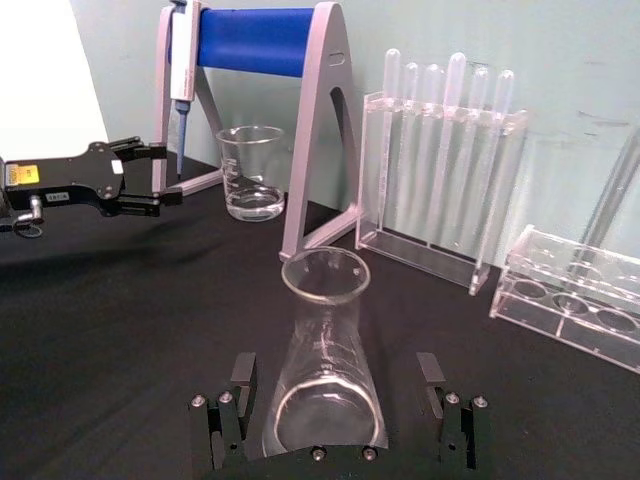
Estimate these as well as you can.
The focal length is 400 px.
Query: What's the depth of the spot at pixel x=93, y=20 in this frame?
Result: approx. 85.2 centimeters
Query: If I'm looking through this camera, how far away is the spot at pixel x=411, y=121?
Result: approx. 45.1 centimeters
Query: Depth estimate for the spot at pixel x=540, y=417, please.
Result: approx. 29.5 centimeters
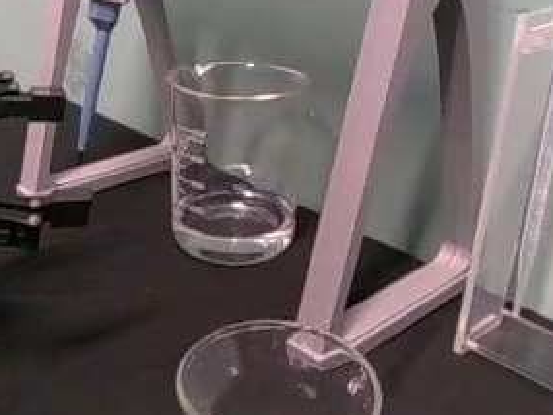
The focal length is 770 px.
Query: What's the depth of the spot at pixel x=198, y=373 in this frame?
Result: approx. 17.2 centimeters
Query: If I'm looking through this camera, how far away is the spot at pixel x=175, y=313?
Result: approx. 45.1 centimeters
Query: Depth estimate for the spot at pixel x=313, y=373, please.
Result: approx. 18.2 centimeters
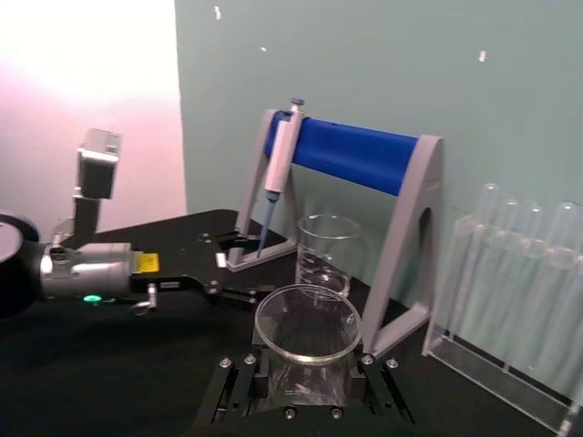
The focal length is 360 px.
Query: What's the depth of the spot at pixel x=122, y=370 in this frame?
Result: approx. 40.7 centimeters
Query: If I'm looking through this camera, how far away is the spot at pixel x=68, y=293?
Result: approx. 33.9 centimeters
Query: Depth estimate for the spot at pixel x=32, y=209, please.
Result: approx. 89.2 centimeters
